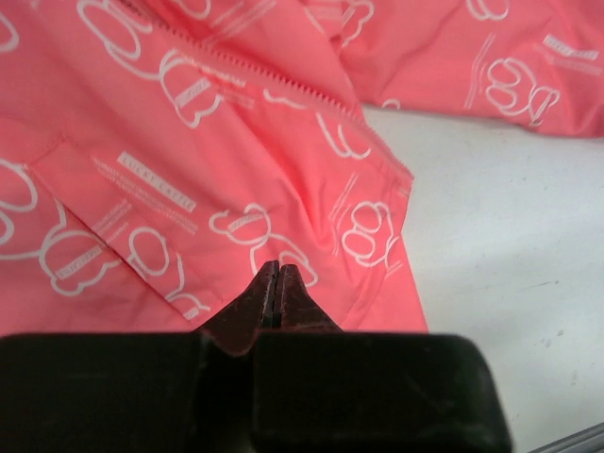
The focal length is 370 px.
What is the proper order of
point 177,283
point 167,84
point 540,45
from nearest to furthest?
1. point 167,84
2. point 177,283
3. point 540,45

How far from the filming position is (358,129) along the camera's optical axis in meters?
0.20

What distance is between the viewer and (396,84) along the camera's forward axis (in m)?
0.23

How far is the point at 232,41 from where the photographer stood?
0.17 meters

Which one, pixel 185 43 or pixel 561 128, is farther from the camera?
pixel 561 128

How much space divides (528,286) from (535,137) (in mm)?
122

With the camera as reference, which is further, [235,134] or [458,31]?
[458,31]

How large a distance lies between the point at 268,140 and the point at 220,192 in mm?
37

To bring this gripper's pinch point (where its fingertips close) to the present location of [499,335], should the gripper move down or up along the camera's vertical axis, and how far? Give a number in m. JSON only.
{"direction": "down", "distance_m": 0.071}

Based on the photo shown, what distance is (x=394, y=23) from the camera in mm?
213

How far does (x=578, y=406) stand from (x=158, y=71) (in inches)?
17.52

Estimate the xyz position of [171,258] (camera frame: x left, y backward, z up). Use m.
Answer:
(0.061, -0.184, -0.014)

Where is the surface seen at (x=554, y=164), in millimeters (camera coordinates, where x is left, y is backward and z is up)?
(-212, -299, 54)

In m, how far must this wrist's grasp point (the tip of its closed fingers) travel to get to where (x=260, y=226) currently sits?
0.05

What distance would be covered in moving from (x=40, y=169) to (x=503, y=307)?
330mm

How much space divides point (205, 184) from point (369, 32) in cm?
13.1

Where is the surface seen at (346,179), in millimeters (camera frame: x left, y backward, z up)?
(-28, -202, 27)

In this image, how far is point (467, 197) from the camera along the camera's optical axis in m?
0.28

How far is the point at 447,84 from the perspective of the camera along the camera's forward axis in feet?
0.80

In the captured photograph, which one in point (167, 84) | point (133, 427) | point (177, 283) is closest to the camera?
point (133, 427)

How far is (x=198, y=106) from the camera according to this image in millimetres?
165

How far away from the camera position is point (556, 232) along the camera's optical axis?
31.0cm

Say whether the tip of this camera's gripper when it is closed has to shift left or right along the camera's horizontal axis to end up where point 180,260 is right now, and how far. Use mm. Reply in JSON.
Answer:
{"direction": "left", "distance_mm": 52}

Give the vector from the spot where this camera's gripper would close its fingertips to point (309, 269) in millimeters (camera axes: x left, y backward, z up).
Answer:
(-13, -52, -4)

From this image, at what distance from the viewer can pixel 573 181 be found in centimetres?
30.8

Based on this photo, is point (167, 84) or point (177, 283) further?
point (177, 283)

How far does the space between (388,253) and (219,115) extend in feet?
0.41
